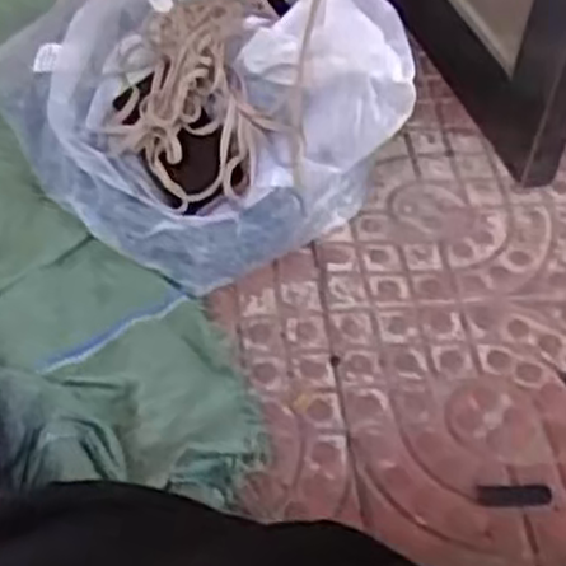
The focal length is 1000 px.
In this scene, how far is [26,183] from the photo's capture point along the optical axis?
103.1 centimetres

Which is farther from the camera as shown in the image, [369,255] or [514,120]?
[514,120]

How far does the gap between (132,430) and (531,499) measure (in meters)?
0.331

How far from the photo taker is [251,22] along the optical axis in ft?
3.262

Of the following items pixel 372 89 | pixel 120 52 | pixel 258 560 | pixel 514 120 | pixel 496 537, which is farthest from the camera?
pixel 514 120

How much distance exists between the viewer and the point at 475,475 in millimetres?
845

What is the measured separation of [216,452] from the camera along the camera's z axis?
82.1cm

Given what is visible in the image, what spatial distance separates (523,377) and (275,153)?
307 millimetres

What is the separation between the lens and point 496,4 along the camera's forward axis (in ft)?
4.433

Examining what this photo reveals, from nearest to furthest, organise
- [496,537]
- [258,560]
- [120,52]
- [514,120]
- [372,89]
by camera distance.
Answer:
1. [258,560]
2. [496,537]
3. [372,89]
4. [120,52]
5. [514,120]

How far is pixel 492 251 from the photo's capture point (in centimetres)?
101.4

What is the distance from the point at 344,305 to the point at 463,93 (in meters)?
0.357

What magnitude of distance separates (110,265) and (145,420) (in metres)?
0.175

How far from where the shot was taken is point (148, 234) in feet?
3.089

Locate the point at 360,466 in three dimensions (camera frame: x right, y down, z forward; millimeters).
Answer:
(64, 152, 843)

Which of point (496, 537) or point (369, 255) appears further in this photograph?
point (369, 255)

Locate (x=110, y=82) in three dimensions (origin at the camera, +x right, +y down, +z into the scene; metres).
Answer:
(-0.175, -0.203, 0.995)

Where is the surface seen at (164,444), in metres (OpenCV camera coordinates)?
(-0.098, 0.133, 0.828)

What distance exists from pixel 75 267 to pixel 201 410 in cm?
19.7

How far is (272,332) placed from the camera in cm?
92.8

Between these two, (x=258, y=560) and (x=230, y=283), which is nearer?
(x=258, y=560)

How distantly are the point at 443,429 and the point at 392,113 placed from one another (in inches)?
11.41

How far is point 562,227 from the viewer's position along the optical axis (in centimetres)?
105.0
